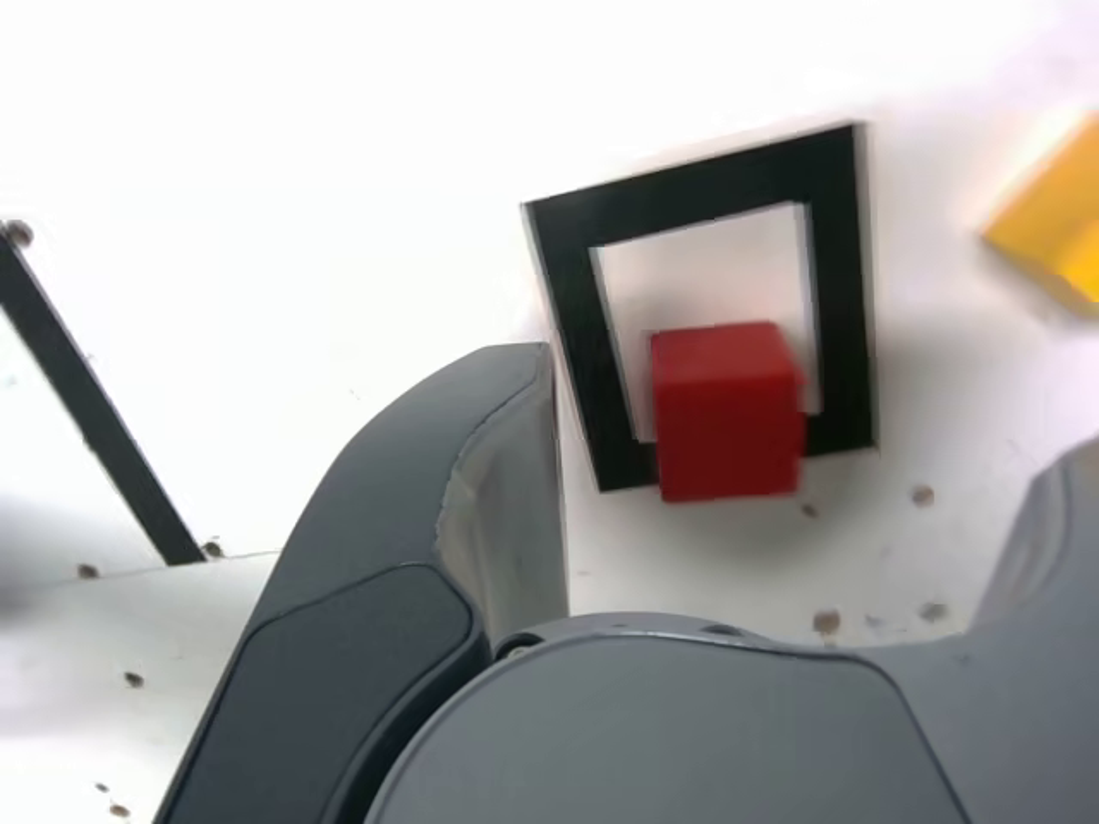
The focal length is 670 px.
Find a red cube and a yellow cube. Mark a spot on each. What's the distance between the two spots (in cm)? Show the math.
Red cube: pixel (727, 381), depth ≈ 18.3 cm
Yellow cube: pixel (1048, 230), depth ≈ 17.2 cm
Offset in the image plane ≈ 9.0 cm
Depth offset = 18.3 - 17.2 = 1.1 cm
Total distance = √(offset in the image plane² + depth offset²) = √(9.0² + 1.1²) = 9.1 cm
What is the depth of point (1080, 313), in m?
0.201
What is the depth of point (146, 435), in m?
0.255
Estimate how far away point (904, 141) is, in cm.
18.4
